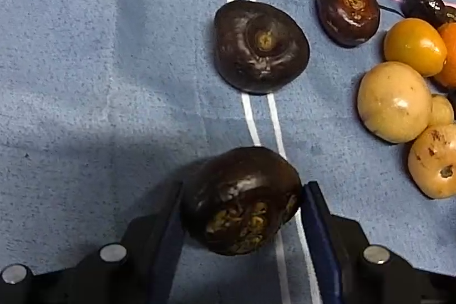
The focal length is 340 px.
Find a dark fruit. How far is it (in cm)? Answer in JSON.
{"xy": [241, 200], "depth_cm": 10.0}
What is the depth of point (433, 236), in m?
0.17
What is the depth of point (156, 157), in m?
0.14
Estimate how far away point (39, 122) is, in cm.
12.2
